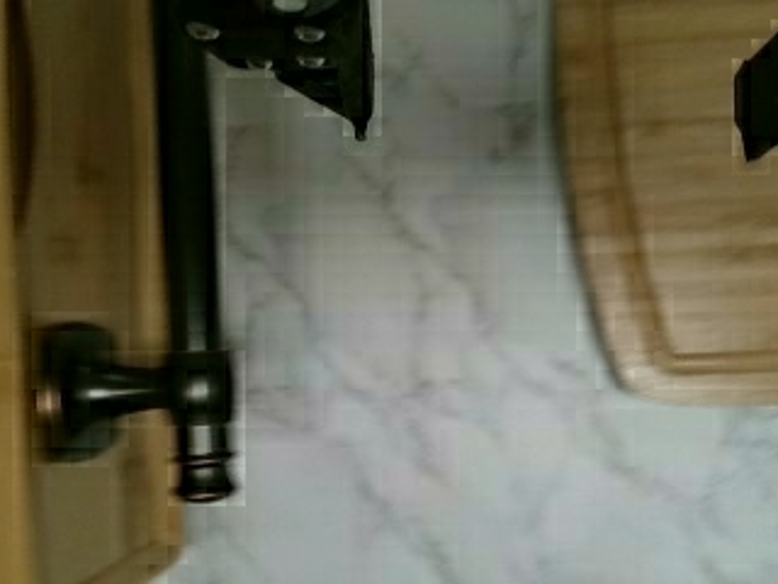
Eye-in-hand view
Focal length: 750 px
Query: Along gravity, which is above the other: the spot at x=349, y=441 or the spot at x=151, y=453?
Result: the spot at x=151, y=453
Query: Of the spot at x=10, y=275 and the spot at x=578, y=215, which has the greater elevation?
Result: the spot at x=10, y=275
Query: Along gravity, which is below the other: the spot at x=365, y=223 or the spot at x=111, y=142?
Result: the spot at x=365, y=223
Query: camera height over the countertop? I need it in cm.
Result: 36.1 centimetres
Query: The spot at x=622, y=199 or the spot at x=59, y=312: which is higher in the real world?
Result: the spot at x=59, y=312
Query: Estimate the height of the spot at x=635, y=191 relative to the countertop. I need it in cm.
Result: 1.6 centimetres
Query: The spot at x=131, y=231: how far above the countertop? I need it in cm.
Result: 3.4 centimetres
